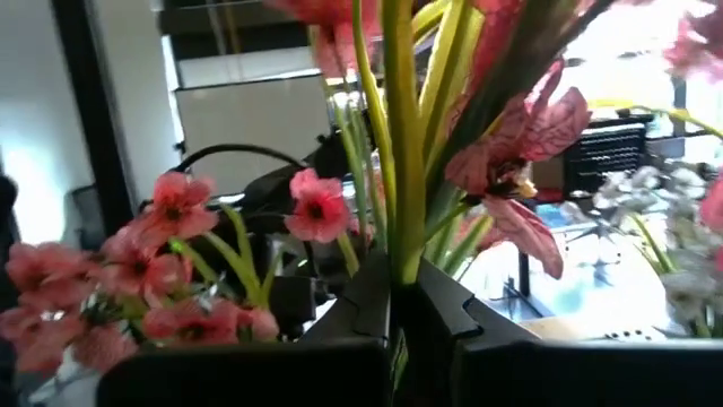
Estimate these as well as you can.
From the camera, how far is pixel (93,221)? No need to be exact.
293 centimetres
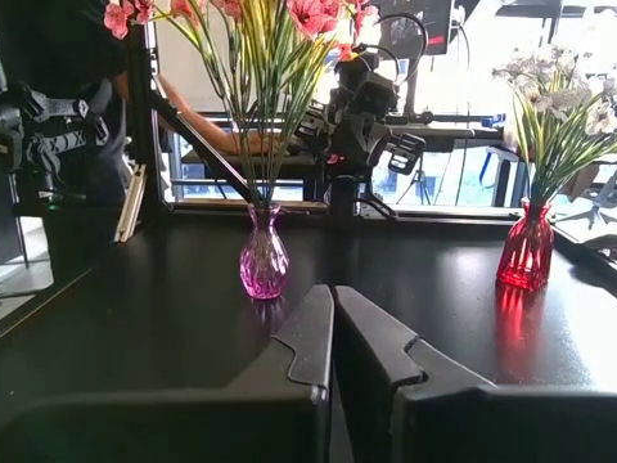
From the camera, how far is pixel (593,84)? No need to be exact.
46 centimetres
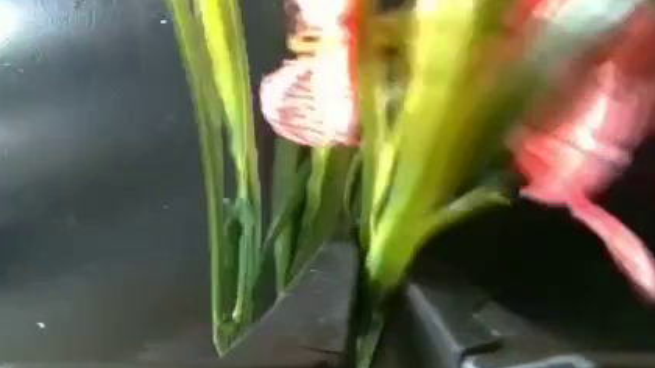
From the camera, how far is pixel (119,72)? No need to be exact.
15 centimetres
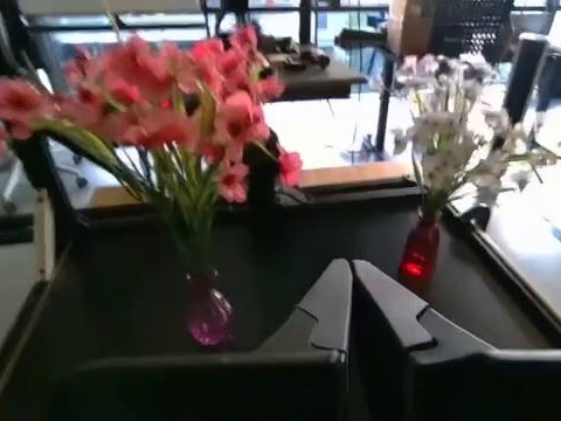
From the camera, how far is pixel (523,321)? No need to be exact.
53 centimetres
